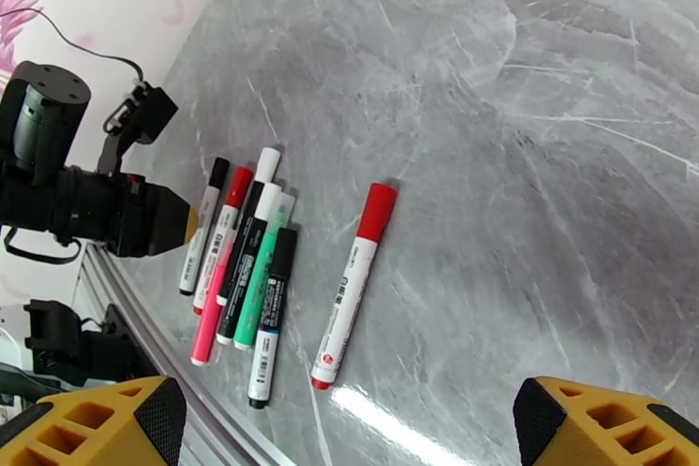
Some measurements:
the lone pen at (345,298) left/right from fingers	0.4cm to the left.
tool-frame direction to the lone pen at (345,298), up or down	Down.
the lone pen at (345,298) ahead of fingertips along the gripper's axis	14.3cm.
